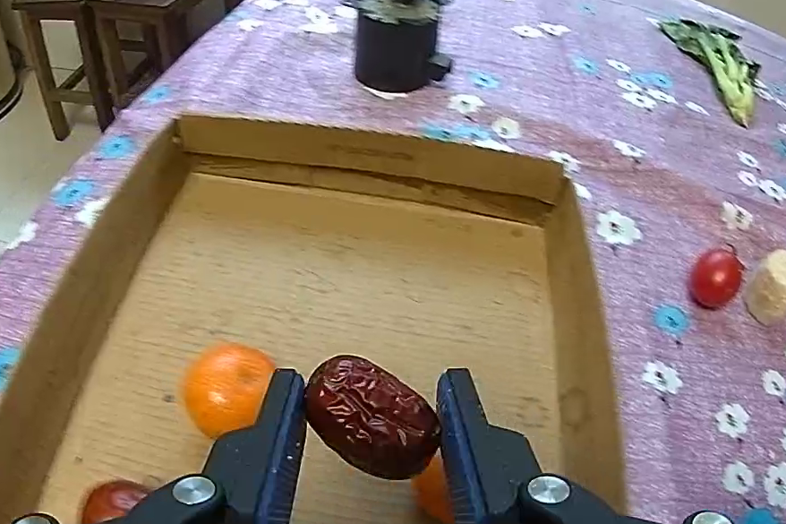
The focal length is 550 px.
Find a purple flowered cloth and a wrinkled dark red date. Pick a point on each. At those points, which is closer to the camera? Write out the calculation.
Purple flowered cloth: pixel (568, 58), depth ≈ 42.5 cm
Wrinkled dark red date: pixel (369, 417), depth ≈ 10.9 cm
Comparison: 10.9 < 42.5
Answer: wrinkled dark red date
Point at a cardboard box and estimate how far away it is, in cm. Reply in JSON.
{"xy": [304, 244], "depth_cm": 26.0}
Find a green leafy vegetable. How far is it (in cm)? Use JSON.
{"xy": [712, 46], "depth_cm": 45.8}
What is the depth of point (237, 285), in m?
0.239
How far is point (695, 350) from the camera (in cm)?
23.7
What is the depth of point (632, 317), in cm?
24.9
